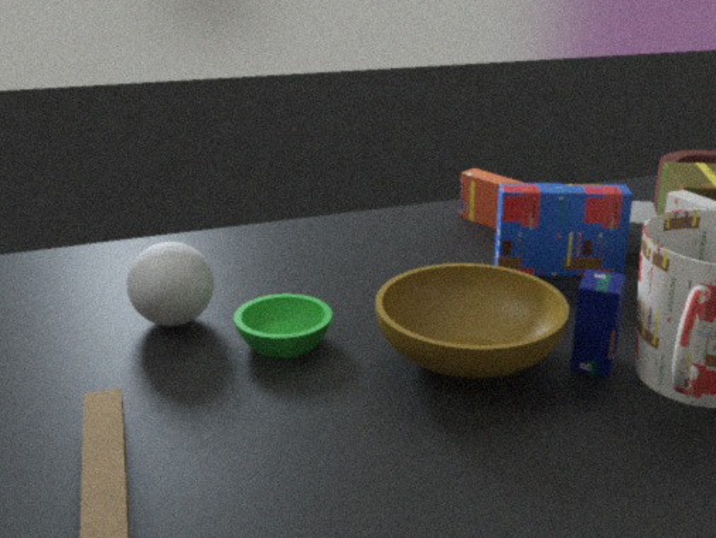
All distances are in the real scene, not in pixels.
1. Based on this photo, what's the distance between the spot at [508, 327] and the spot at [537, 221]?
116 mm
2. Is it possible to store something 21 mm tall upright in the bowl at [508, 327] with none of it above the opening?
yes
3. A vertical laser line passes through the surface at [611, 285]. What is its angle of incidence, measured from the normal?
1 deg
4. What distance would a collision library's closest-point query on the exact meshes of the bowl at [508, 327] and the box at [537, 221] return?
73 mm
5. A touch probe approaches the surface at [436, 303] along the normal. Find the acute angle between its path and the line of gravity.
45 deg
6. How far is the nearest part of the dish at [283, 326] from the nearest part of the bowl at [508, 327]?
33 mm
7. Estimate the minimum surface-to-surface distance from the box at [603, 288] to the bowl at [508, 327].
5 mm
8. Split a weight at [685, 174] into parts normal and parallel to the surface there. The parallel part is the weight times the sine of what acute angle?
1 deg
